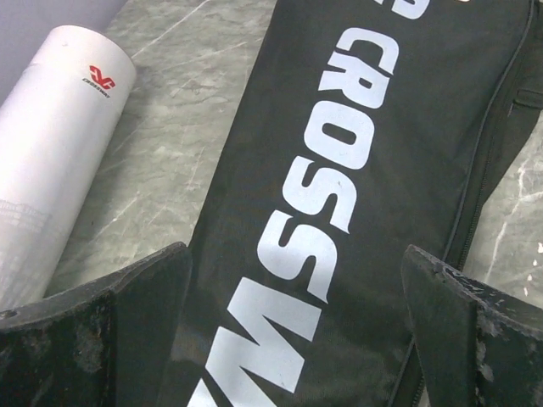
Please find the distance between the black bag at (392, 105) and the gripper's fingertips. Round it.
15 centimeters
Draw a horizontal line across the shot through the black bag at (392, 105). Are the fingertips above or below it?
below
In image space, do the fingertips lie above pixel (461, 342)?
yes
